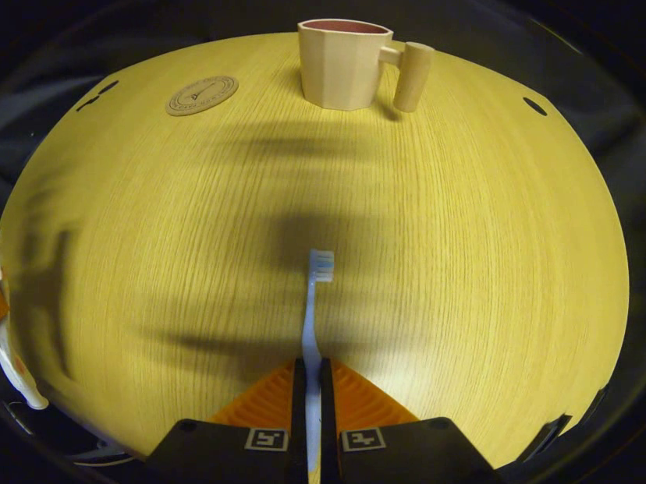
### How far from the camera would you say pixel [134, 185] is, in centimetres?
18.0 cm.

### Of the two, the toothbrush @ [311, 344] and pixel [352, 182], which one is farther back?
Pixel [352, 182].

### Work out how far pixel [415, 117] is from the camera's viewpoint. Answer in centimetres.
20.6 cm.

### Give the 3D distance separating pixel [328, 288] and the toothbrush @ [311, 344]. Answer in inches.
1.6 in.

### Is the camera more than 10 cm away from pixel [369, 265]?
Yes.

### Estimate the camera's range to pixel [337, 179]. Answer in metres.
0.178 m.

